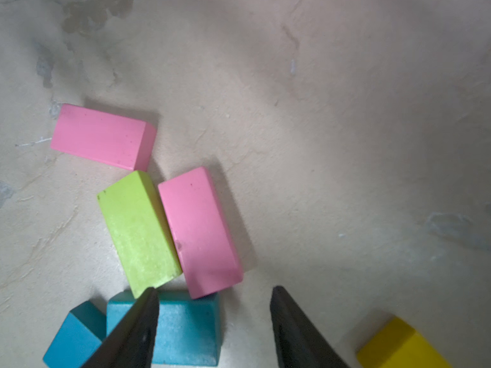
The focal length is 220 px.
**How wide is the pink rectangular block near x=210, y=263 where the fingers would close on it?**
3.0cm

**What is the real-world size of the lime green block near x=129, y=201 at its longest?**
6.0cm

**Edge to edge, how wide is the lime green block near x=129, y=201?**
3.2cm

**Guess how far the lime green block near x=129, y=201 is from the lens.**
12.4cm

